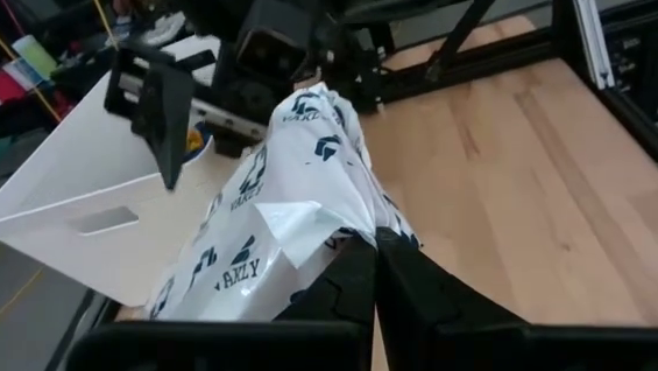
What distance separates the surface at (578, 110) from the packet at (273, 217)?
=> The actual distance between the surface at (578, 110) and the packet at (273, 217) is close to 549 millimeters.
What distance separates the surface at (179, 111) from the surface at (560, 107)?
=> The actual distance between the surface at (179, 111) and the surface at (560, 107) is close to 517 millimeters.
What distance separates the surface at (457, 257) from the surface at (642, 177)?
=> The actual distance between the surface at (457, 257) and the surface at (642, 177) is close to 222 millimeters.
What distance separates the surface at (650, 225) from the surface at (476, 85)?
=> The actual distance between the surface at (650, 225) and the surface at (476, 85) is close to 333 millimeters.
